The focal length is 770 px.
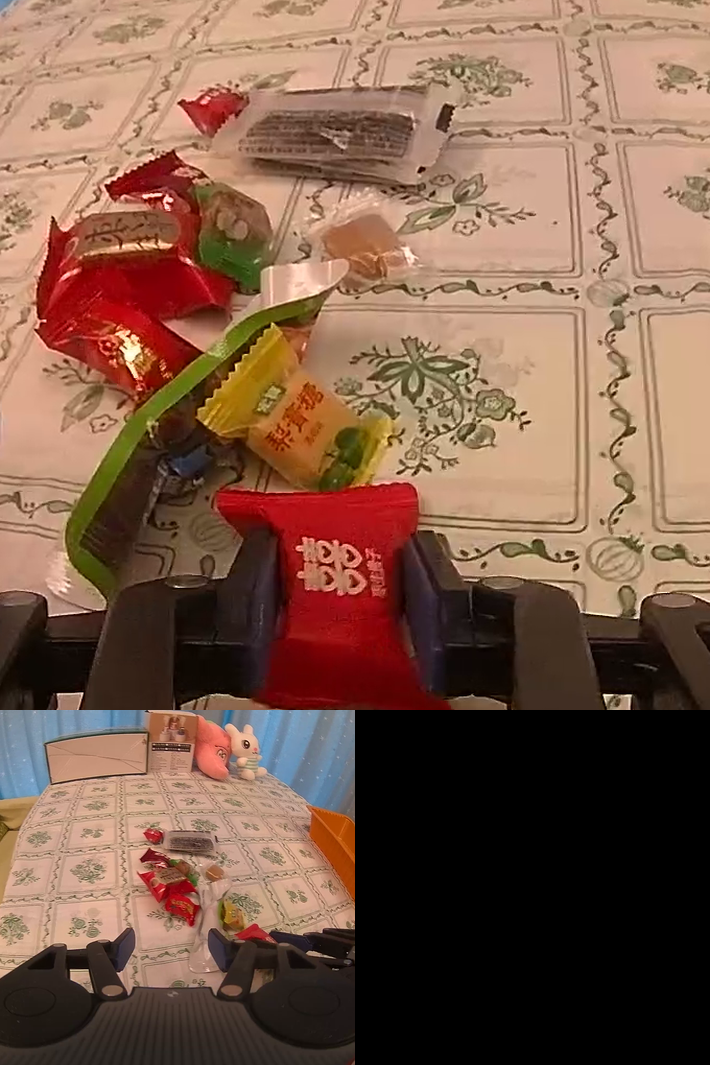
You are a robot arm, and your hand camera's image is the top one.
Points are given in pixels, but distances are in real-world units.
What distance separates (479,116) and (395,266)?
9.5 cm

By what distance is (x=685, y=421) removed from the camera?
0.636ft

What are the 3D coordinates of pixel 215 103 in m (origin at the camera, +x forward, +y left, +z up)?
(0.311, 0.057, 0.105)

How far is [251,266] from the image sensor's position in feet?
0.830

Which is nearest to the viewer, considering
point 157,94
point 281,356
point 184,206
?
point 281,356

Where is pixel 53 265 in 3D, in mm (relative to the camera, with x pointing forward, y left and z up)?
(237, 96, 29)

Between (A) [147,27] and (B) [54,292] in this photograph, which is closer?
(B) [54,292]

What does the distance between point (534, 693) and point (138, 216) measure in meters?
0.212

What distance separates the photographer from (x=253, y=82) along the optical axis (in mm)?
357

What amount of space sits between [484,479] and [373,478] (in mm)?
28

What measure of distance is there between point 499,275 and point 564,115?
0.323 feet

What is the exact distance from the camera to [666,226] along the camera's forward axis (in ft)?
0.796

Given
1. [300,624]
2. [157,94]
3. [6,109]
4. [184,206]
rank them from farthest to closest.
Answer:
1. [6,109]
2. [157,94]
3. [184,206]
4. [300,624]

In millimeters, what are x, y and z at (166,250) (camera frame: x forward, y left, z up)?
(234, 58, 32)

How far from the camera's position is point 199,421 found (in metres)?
0.191

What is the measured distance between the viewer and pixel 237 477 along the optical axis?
0.205 metres

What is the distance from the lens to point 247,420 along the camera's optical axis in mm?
192

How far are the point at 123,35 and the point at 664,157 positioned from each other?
12.41 inches

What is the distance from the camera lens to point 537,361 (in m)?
0.217

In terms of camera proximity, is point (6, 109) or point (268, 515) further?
point (6, 109)

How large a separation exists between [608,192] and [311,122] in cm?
11.1

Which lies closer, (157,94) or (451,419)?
(451,419)

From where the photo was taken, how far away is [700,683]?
0.223 ft
